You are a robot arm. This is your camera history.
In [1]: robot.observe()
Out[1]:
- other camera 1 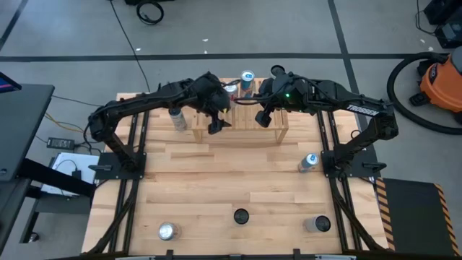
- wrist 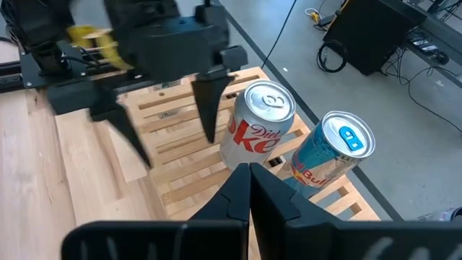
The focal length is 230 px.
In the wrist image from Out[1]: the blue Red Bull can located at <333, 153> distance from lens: 20.7 centimeters.
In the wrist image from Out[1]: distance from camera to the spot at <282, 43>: 233.0 centimeters.
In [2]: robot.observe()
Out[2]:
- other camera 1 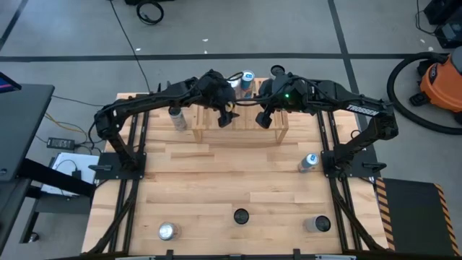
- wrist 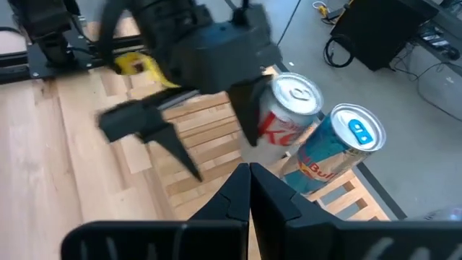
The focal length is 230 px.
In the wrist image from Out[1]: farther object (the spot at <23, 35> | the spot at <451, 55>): The spot at <451, 55>.
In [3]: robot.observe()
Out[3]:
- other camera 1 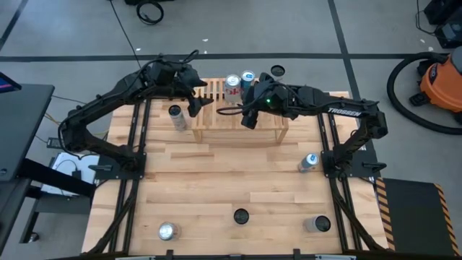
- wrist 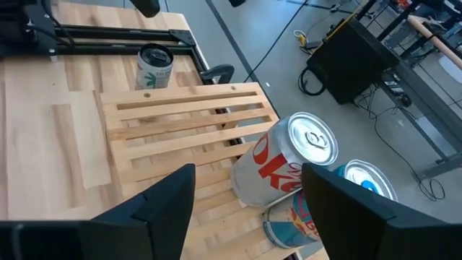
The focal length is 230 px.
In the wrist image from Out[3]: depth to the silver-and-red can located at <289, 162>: 20.1 centimeters.
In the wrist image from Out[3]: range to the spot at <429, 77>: 236.7 centimeters.
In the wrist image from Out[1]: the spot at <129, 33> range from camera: 18.1 centimeters.
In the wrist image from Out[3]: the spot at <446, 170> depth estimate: 207.8 centimeters.
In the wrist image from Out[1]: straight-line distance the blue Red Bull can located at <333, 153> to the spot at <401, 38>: 228.1 centimeters.
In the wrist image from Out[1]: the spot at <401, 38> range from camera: 189.8 centimeters.
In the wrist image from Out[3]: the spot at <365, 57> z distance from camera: 202.6 centimeters.
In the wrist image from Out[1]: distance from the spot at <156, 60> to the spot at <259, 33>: 243.5 centimeters.
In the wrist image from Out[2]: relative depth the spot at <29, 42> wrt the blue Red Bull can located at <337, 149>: 34.2 centimeters.
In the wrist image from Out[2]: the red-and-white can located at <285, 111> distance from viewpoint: 22.5 centimeters.
